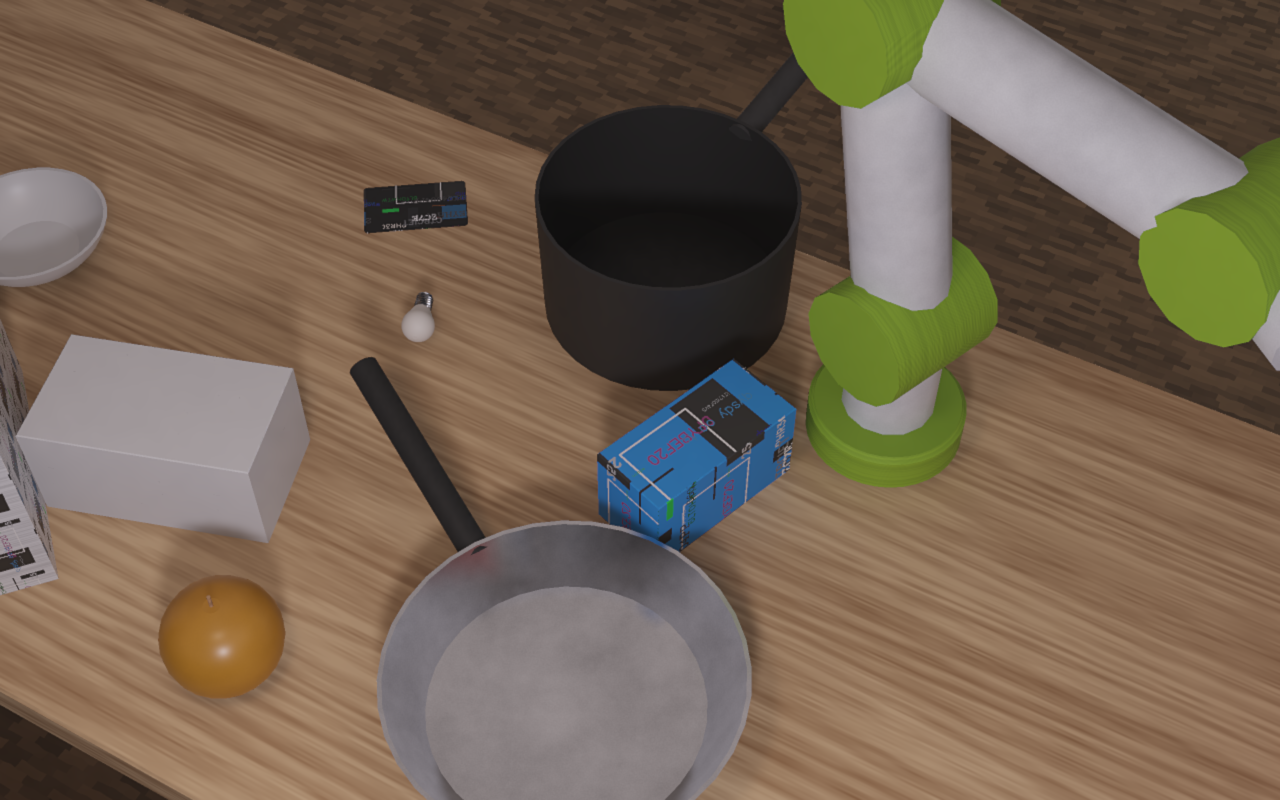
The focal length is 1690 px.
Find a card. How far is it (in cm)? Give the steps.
Pixel: (415, 207)
Edges: (364, 210), (466, 203)
Size in pixels = √((466 − 364)² + (210 − 203)²) = 102 px
Physical size ≈ 8.5 cm
Depth = focal length × physical size / size in pixels = 1690 × 8.5 / 102 = 140.8 cm
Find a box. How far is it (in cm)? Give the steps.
Pixel: (166, 437)
Edges: (28, 413), (301, 459)
Size in pixels = √((301 − 28)² + (459 − 413)²) = 277 px
Physical size ≈ 19.0 cm
Depth = focal length × physical size / size in pixels = 1690 × 19.0 / 277 = 115.9 cm
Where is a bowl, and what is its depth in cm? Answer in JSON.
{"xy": [47, 224], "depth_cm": 139.9}
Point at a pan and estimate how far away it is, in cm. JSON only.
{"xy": [554, 655], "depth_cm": 113.9}
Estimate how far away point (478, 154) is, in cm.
146.1
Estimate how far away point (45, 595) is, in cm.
117.3
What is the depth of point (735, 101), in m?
2.730
